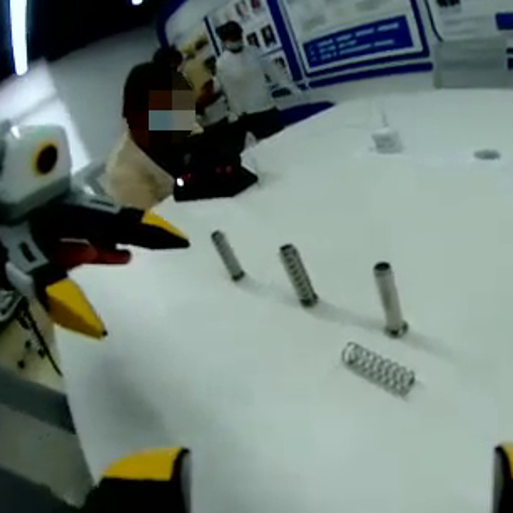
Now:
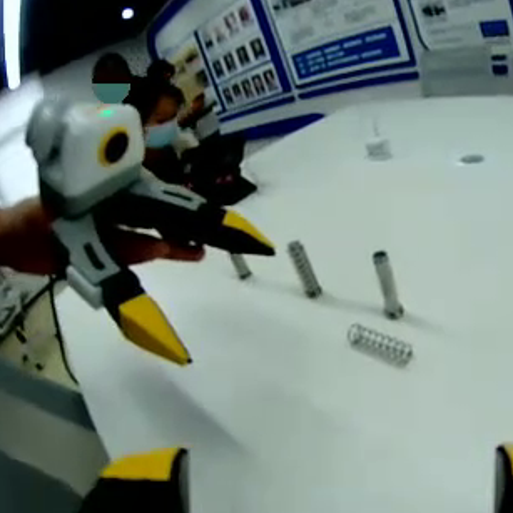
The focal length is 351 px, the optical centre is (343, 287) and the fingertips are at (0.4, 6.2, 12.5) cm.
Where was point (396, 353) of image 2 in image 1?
[396, 379]
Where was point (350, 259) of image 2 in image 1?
[350, 264]
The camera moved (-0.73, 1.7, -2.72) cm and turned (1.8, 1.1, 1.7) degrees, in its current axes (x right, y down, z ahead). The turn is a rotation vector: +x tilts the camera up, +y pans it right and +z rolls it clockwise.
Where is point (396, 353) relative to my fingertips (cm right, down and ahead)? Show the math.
Same point in image 1: (396, 379)
Lens distortion: small
With the camera's turn undone = (396, 379) rotated by (-1.8, -1.1, -1.7) degrees = (392, 389)
Parallax in y = 389 - 353 = 36 px
Pixels from centre = 389 - 287 = 102 px
Depth = (focal length * move down - pixels from centre * move ahead) / parallax = (351 * 1.7 - 102 * (-2.72)) / 36 = (596.7 - (-277.44)) / 36 = 874.14 / 36 = 24.3 cm
Right of the camera ~ 3.8 cm
Down from the camera ~ 4.7 cm
From the fingertips = (right, down, depth) - fingertips = (3.8, 4.7, 24.3) - (0.4, 6.2, 12.5) = (3.4, -1.5, 11.8) cm
Between the fingers? no
